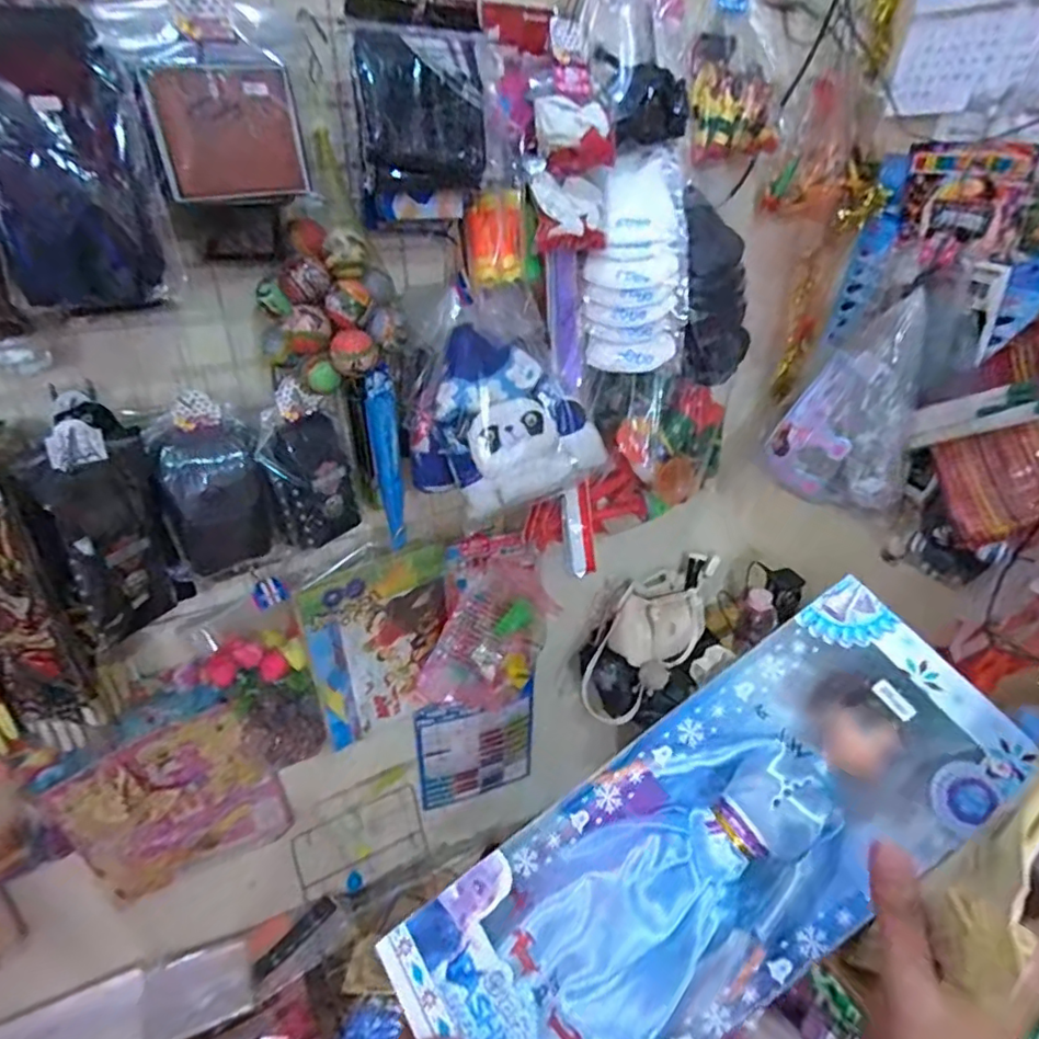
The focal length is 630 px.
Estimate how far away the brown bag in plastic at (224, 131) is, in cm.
56.6
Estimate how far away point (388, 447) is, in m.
0.822
